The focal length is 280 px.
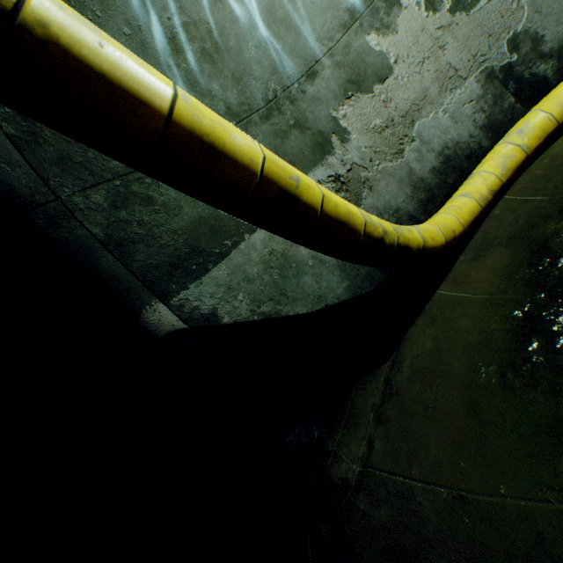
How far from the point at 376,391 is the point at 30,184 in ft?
9.68

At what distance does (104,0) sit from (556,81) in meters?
5.00

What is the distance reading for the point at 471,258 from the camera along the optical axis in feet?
10.5

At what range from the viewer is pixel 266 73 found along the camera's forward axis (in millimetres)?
3256

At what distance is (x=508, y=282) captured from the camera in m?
2.66

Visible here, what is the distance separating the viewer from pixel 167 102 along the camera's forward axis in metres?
1.16

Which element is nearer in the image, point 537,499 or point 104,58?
point 104,58

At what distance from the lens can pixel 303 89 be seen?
3.48 m

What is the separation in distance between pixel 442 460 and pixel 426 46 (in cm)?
463

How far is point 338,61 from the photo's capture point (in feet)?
11.8

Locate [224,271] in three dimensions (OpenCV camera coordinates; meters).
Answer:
(-0.48, -0.09, 2.37)

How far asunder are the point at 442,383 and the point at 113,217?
281 centimetres

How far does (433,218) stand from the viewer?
10.8 feet

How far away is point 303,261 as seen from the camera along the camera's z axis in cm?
288

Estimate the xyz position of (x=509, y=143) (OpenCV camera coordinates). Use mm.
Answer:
(2805, -1692, 3459)

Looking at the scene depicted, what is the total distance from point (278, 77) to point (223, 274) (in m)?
2.60

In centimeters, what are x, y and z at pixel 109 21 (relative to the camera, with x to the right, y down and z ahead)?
(-133, -201, 218)

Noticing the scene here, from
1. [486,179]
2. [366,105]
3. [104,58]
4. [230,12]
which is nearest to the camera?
[104,58]

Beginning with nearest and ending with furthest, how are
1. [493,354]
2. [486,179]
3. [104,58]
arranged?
[104,58]
[493,354]
[486,179]

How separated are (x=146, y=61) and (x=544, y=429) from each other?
12.8ft

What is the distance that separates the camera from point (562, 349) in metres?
1.87

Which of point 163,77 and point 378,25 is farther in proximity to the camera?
point 378,25
